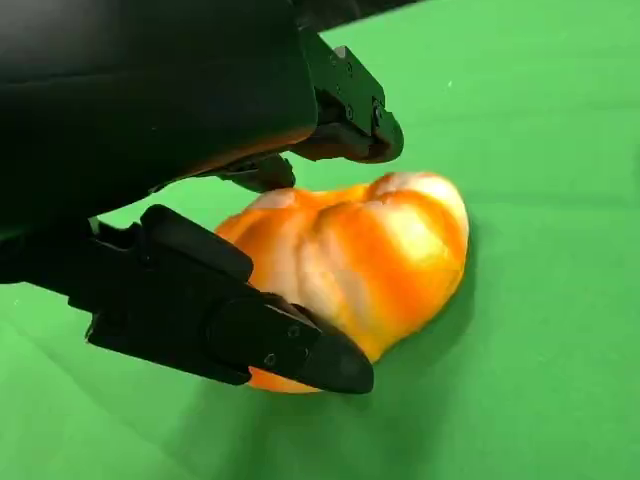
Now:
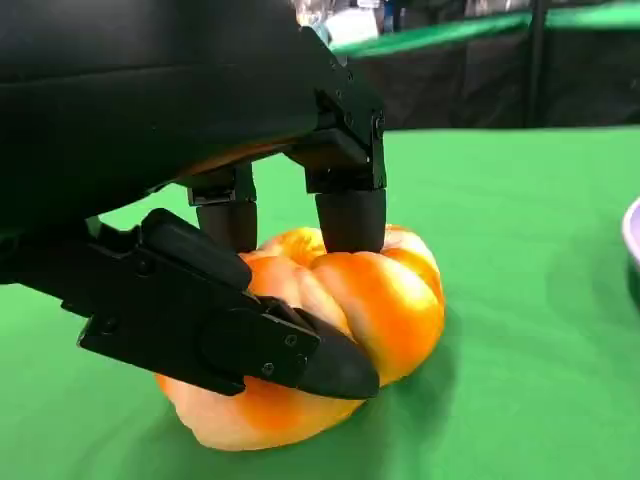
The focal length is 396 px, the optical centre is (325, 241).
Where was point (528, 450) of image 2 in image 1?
[620, 373]
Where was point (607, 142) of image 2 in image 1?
out of view
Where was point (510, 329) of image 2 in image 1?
[606, 226]
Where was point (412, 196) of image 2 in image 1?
[486, 69]
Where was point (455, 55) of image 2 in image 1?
out of view
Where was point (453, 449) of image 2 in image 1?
[529, 373]
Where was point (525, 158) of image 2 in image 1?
out of view
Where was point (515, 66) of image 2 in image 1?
out of view
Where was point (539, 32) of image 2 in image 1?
out of view
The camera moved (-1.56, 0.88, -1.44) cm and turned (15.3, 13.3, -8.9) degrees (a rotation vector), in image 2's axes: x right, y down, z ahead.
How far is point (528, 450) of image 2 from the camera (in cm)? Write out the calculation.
Match in image 1: (620, 373)
Lens distortion: small
Corrected for the turn = (620, 373) rotated by (-15.3, -13.3, 8.9) degrees = (495, 517)
Disparity in y = 517 - 450 = 67 px
Pixels from centre = 517 - 241 = 276 px
Depth = (focal length × move down - pixels from centre × move ahead) / disparity = (396 × 0.88 - 276 × (-1.44)) / 67 = (348.48 - (-397.44)) / 67 = 745.92 / 67 = 11.1 cm
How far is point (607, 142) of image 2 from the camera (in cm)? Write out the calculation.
Match in image 1: out of view, so can't triangulate
Estimated depth ≈ 34.9 cm
